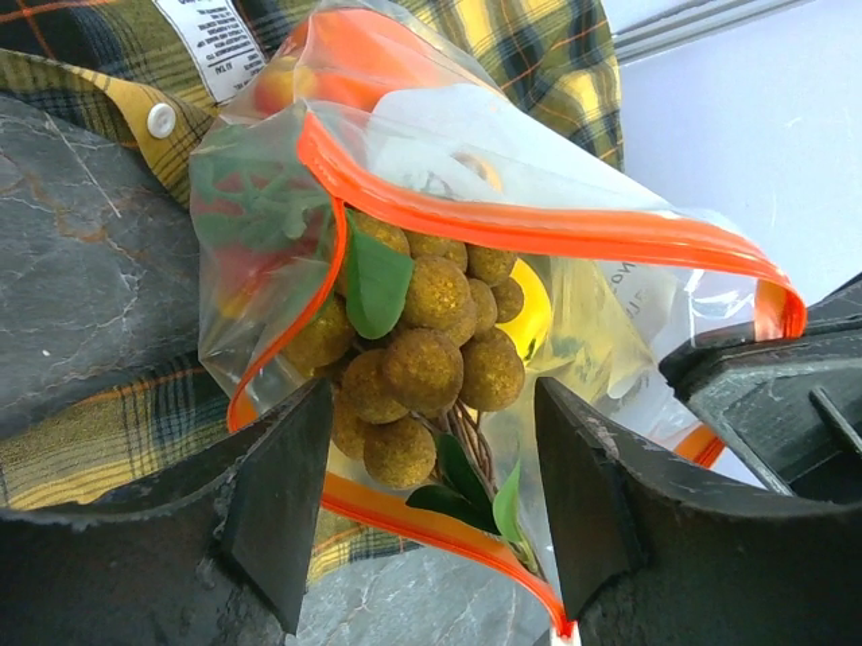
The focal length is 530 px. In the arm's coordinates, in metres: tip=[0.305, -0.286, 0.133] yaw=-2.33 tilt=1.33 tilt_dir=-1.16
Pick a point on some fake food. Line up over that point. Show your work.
Fake food: pixel (423, 357)
Going straight down, the gripper lands at: (430, 389)
Gap right in the picture ≈ -0.015 m
Gap up in the picture ≈ 0.006 m
Picture right, in the arm's axes = (cos(yaw), sin(yaw)) = (cos(-2.33), sin(-2.33)) = (-0.688, -0.725)
Picture up, in the arm's axes = (-sin(yaw), cos(yaw)) = (0.725, -0.688)
Move = gap right × picture right + gap up × picture up = -0.015 × (-0.688, -0.725) + 0.006 × (0.725, -0.688) = (0.015, 0.007) m
Goal = tip + move = (0.305, -0.286) + (0.015, 0.007) = (0.320, -0.279) m
Distance to move = √(0.015² + 0.007²) = 0.017 m
Lined up to begin with (within 0.02 m)? 0.017 < 0.02, so yes
